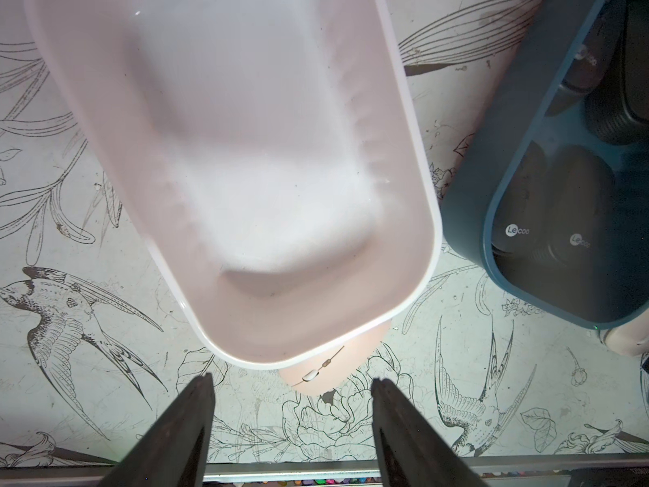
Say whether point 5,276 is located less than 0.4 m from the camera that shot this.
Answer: yep
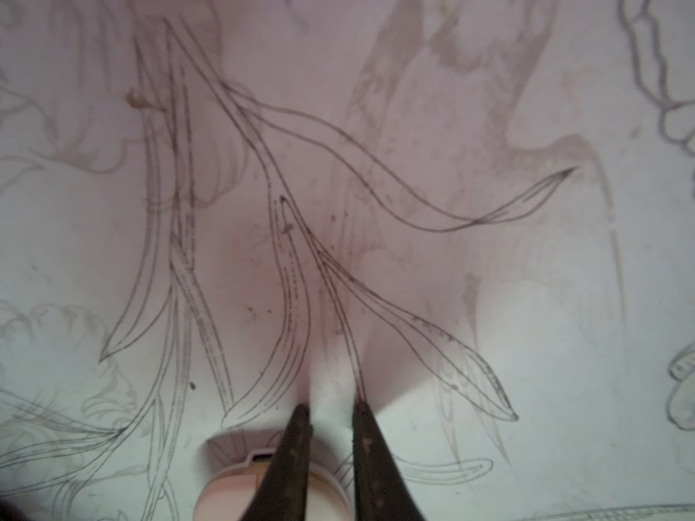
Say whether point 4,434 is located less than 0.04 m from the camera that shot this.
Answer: nope
